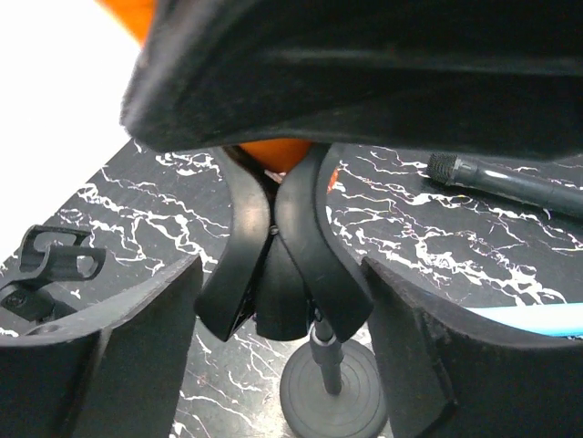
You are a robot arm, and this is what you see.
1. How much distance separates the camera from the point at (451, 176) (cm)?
47 cm, roughly.
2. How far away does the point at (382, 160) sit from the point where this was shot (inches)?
21 in from the camera.
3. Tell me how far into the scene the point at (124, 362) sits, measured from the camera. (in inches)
Depth: 3 in.
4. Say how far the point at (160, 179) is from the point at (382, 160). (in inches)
Close to 13 in.
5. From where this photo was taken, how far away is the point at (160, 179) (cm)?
The depth is 55 cm.
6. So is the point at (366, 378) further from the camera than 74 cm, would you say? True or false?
false
